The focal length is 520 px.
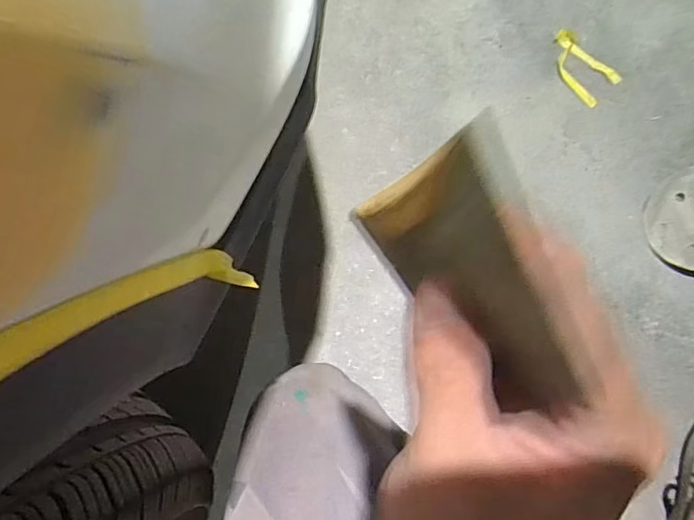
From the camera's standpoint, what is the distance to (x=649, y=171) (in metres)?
0.562

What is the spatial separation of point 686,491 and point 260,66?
0.581 metres

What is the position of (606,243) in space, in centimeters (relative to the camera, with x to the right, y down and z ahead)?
(29.0, -1.9, 56.9)

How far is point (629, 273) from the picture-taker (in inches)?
21.90

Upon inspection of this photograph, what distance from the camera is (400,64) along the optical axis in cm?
62.7

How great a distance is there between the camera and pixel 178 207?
7.70 inches

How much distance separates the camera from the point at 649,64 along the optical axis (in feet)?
1.896

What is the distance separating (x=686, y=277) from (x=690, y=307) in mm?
32

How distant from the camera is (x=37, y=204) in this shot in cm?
12.1

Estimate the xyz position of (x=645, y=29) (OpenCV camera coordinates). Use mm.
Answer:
(341, -263, 580)

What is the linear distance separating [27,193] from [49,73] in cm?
2.6

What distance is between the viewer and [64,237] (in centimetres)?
13.6

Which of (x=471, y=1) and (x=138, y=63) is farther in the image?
(x=471, y=1)

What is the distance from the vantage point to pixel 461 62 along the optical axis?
61.4 cm

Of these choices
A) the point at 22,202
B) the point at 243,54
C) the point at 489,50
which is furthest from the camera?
the point at 489,50

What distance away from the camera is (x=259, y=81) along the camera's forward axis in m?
0.215

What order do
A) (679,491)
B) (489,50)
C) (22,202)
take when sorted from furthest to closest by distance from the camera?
(489,50), (679,491), (22,202)

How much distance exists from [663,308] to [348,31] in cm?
48.6

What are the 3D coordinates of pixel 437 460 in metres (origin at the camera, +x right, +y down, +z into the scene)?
(0.025, 0.054, 0.140)

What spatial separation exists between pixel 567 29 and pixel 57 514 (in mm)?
651

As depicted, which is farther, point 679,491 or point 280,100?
point 679,491
